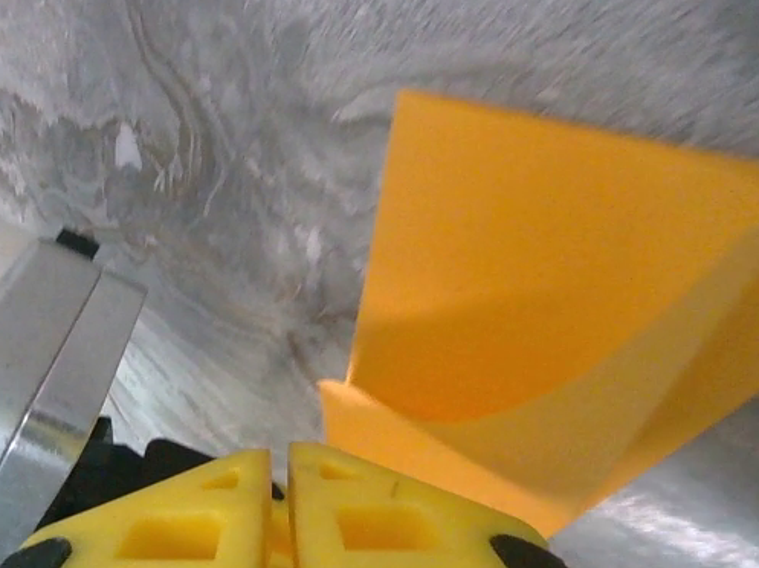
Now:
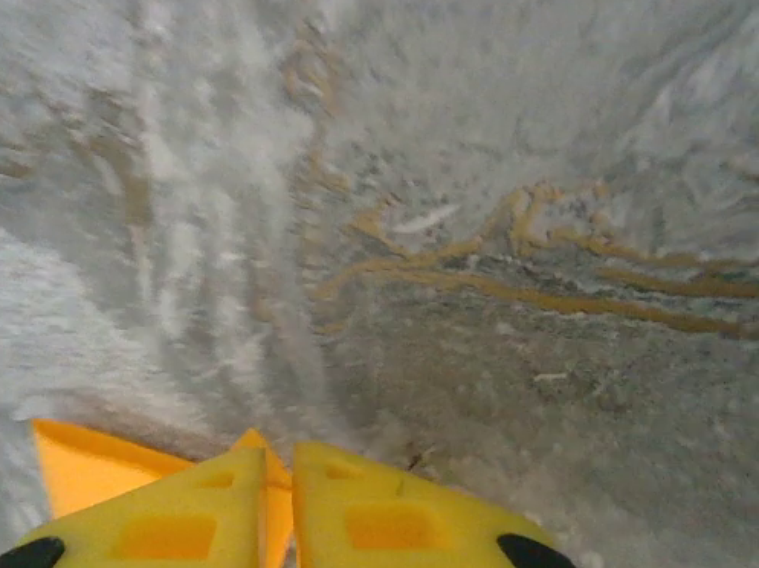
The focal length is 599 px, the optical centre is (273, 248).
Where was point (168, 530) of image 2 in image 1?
moved
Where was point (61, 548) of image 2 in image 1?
on the gripper
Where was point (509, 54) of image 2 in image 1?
out of view
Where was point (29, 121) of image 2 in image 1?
out of view
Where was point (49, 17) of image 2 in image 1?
out of view
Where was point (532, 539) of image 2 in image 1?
on the gripper
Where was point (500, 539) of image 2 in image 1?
on the gripper
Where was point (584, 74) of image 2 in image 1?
out of view
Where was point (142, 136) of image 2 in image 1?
out of view
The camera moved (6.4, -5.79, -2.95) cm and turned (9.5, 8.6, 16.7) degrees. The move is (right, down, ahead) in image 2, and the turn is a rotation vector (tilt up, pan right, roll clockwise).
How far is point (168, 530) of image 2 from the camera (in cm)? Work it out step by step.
Match in image 1: it moved, so can't triangulate
Depth by eye ≈ 7.2 cm
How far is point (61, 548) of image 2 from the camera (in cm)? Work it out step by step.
Match in image 1: it moves with the camera, so can't triangulate
Depth by eye ≈ 6.2 cm
